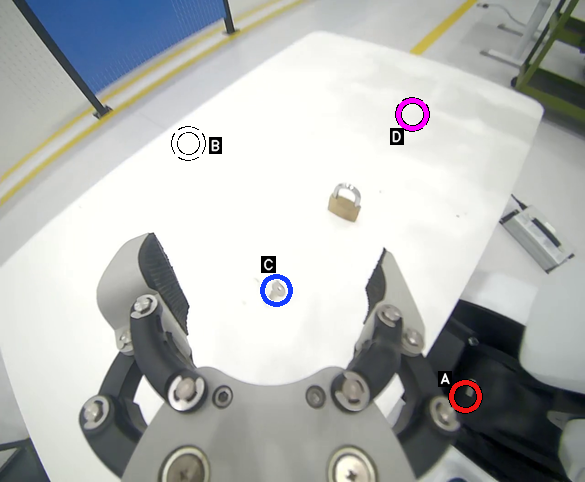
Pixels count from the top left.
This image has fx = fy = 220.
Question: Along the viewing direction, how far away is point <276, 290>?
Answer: 284 millimetres

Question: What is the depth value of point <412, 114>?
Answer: 408 millimetres

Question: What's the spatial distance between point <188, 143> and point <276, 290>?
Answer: 351 millimetres

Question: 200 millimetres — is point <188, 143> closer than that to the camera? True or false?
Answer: false

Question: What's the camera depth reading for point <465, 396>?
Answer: 490 millimetres

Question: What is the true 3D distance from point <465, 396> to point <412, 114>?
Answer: 661 millimetres

